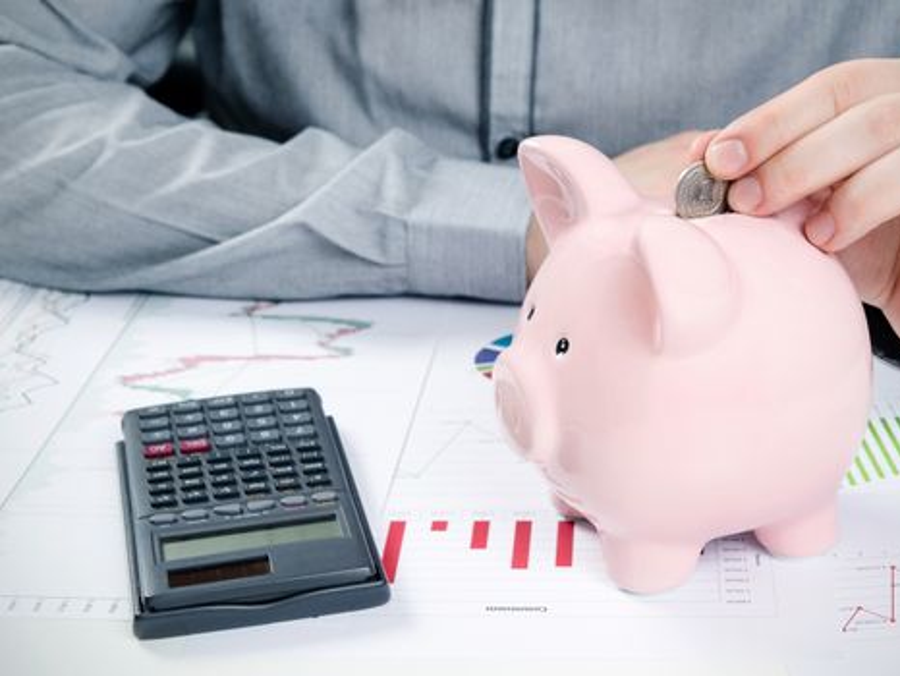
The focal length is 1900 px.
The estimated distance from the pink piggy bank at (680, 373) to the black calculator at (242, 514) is 18 cm.
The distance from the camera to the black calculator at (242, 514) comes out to 69 cm.
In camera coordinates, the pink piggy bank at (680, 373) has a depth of 62 cm.
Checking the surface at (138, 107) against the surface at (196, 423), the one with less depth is the surface at (196, 423).
